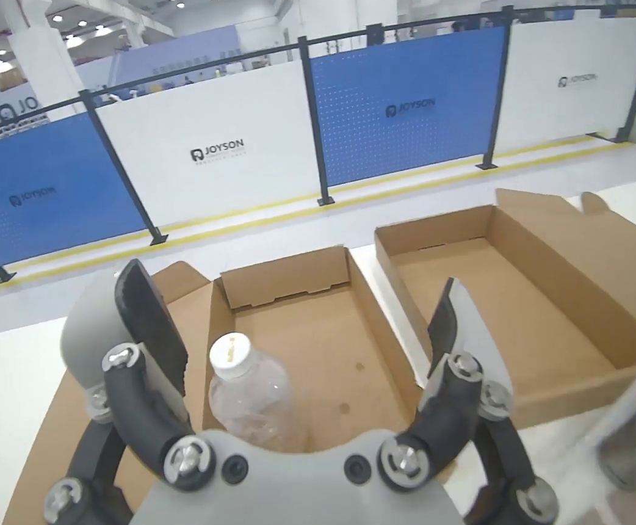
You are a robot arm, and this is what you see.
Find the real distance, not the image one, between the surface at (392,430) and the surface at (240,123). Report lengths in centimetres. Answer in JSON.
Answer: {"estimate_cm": 215}
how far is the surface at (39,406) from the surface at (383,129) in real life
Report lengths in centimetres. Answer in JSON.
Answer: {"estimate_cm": 242}
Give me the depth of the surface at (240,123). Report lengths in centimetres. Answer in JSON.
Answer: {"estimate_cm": 201}
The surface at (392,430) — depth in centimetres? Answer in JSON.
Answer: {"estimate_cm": 31}
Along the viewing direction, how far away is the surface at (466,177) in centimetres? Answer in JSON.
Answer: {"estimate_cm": 240}
